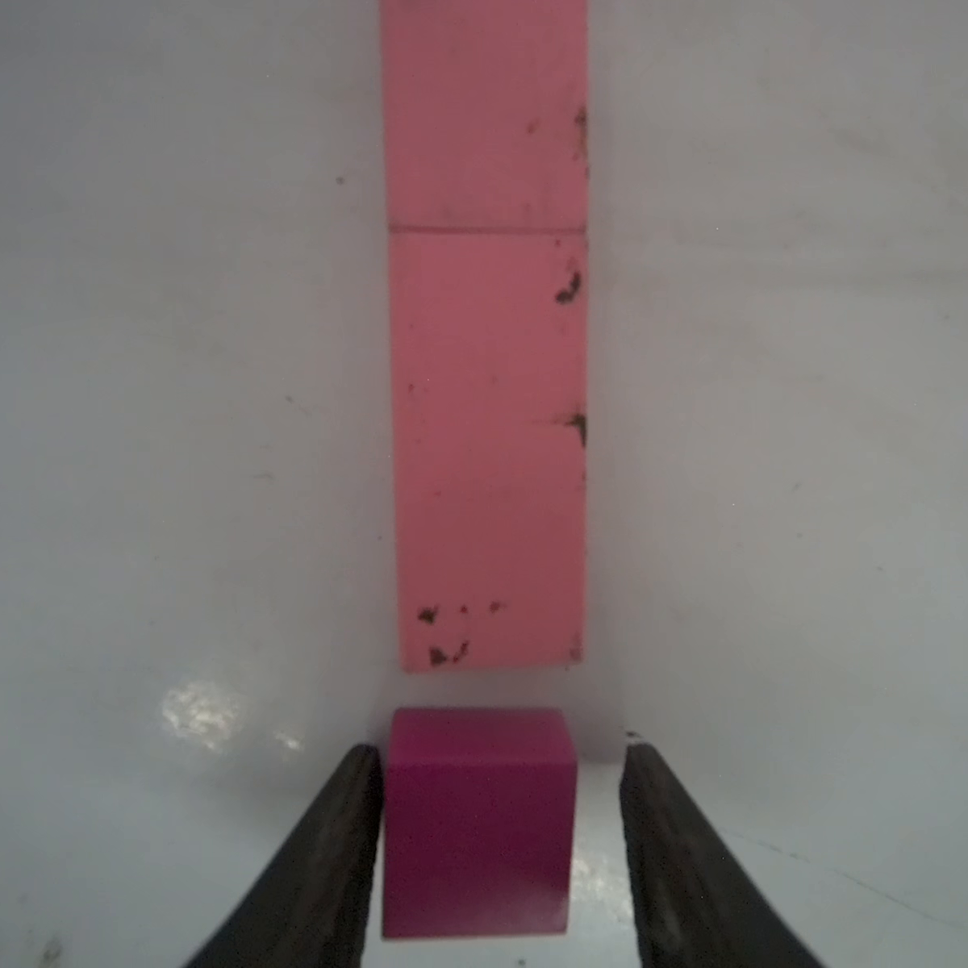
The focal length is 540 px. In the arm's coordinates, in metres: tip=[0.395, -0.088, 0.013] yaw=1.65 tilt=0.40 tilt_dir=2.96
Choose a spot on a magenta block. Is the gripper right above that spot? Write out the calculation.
Magenta block: at (478, 828)
Where the gripper would land: (505, 779)
Offset right in the picture ≈ -0.006 m
Offset up in the picture ≈ -0.001 m
Picture right, in the arm's axes = (cos(yaw), sin(yaw)) = (cos(1.65), sin(1.65)) = (-0.079, 0.997)
Picture up, in the arm's axes = (-sin(yaw), cos(yaw)) = (-0.997, -0.079)
Move = offset right * picture right + offset up * picture up = -0.006 * (-0.079, 0.997) + (-0.001) * (-0.997, -0.079) = (0.001, -0.006) m
Target = tip + move = (0.395, -0.088) + (0.001, -0.006) = (0.396, -0.094) m
Distance to move = sqrt(0.001^2 + (-0.006)^2) = 0.006 m
Lined up (within 0.02 m)? 0.006 < 0.02, so yes
